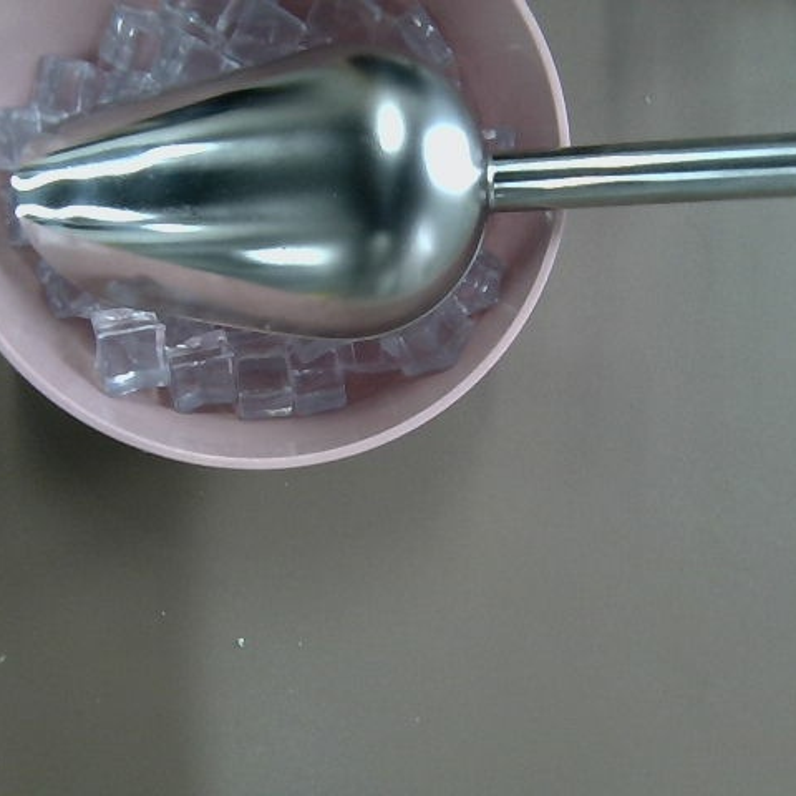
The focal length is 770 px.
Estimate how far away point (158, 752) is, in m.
0.325
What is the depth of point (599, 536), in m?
0.346
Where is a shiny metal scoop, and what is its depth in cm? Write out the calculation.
Location: (310, 191)
Opposite edges: (379, 52), (448, 290)
Apparent span = sqrt((448 - 379)^2 + (290 - 52)^2) = 248 px
True span: about 7.5 cm
Depth = focal length * true span / apparent span = 770 * 7.5 / 248 = 23.3 cm
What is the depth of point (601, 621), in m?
0.345
